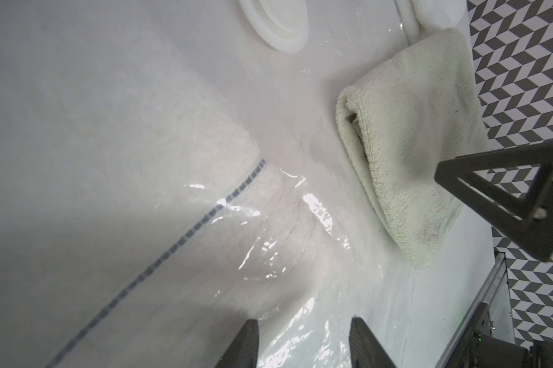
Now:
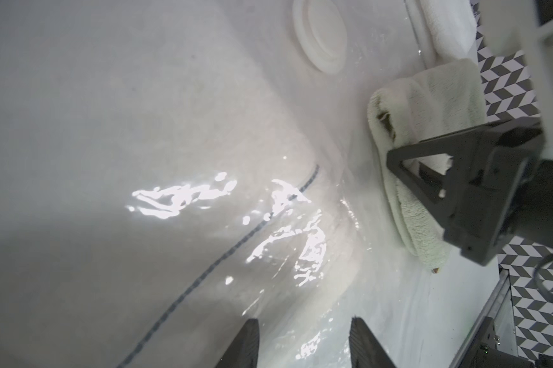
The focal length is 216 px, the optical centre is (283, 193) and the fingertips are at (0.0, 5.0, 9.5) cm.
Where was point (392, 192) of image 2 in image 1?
[370, 187]
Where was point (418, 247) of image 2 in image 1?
[399, 243]
